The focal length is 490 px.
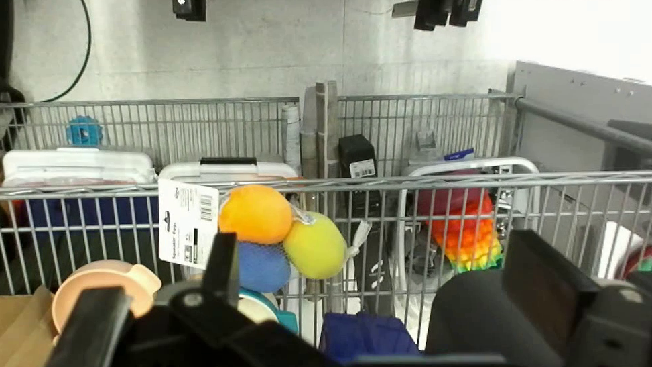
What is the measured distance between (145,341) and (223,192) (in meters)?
0.439

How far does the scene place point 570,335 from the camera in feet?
0.430

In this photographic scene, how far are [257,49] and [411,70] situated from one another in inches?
15.14

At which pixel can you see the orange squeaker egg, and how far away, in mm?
(256,213), 522 mm

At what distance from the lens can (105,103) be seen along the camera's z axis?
1147 mm

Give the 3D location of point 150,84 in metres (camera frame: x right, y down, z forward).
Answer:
(-0.432, -0.244, 1.184)

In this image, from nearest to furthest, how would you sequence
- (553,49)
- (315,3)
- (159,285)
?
(159,285), (315,3), (553,49)

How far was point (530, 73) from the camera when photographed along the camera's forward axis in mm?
1205

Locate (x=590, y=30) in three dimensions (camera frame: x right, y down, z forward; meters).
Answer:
(0.584, -0.338, 1.157)

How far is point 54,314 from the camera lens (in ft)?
1.727

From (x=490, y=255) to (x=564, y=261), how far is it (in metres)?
0.973

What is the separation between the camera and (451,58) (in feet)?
4.135

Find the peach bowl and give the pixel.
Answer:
(100, 276)

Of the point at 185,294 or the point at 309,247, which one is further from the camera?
the point at 309,247

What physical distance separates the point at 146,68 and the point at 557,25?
1.010m

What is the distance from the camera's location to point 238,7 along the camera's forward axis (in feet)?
3.802

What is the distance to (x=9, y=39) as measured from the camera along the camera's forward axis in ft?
3.351

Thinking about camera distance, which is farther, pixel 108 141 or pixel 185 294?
pixel 108 141

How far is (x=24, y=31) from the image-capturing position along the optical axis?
111.1cm
